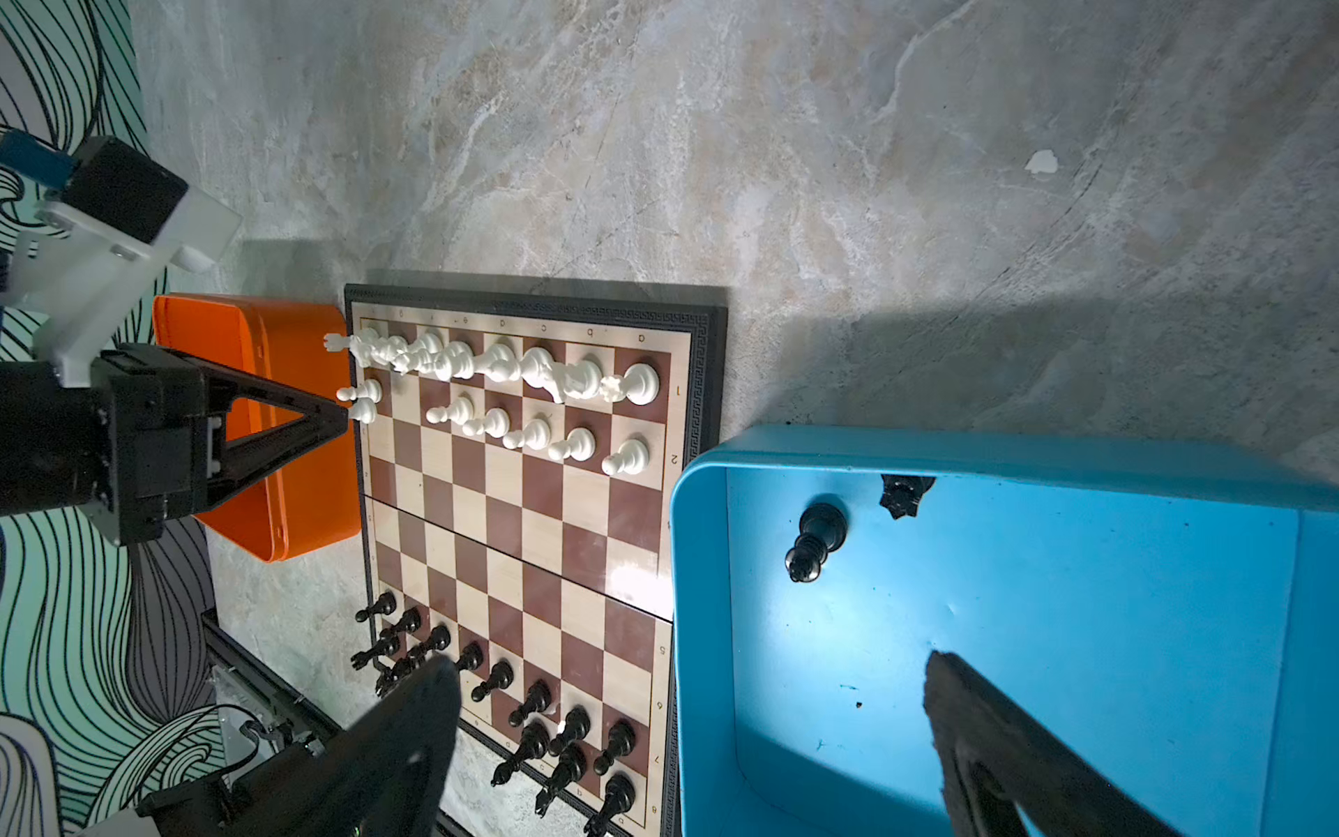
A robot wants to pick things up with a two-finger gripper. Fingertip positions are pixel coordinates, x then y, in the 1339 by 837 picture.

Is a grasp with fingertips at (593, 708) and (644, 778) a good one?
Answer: Yes

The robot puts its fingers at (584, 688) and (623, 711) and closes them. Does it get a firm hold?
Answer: No

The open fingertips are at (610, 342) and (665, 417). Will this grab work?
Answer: Yes

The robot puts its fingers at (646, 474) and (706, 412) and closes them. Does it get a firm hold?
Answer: No

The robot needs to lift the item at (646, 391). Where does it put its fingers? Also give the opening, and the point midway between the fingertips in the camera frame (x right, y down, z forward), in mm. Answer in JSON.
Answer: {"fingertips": [[609, 415], [668, 354]], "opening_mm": 44, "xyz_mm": [-23, -11, 219]}

